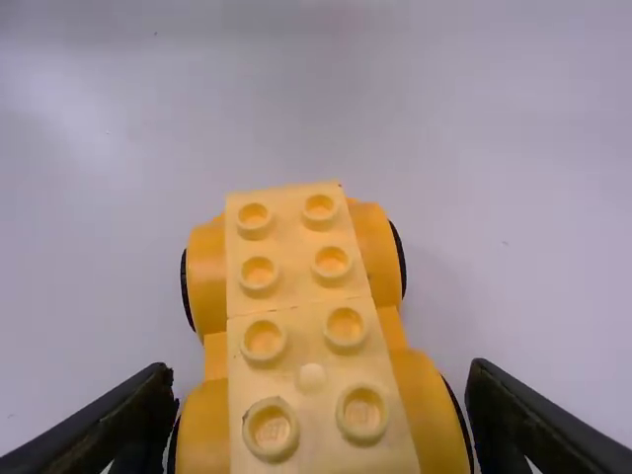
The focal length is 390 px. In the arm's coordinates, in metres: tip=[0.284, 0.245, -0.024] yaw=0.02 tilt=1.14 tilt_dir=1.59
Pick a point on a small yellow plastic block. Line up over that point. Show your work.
Small yellow plastic block: pixel (314, 405)
Going straight down, the gripper lands at: (320, 383)
Error right in the image ≈ 0.000 m
Error up in the image ≈ -0.012 m
Image right, in the arm's axes = (cos(yaw), sin(yaw)) = (cos(0.02), sin(0.02)) = (1.000, 0.020)
Image up, in the arm's axes = (-sin(yaw), cos(yaw)) = (-0.020, 1.000)
Move = error right × image right + error up × image up = 0.000 × (1.000, 0.020) + (-0.012) × (-0.020, 1.000) = (0.000, -0.012) m
New position = tip + move = (0.284, 0.245) + (0.000, -0.012) = (0.284, 0.233) m
Distance to move = √(0.000² + (-0.012)²) = 0.012 m
Lined up to begin with (within 0.02 m)? 0.012 < 0.02, so yes
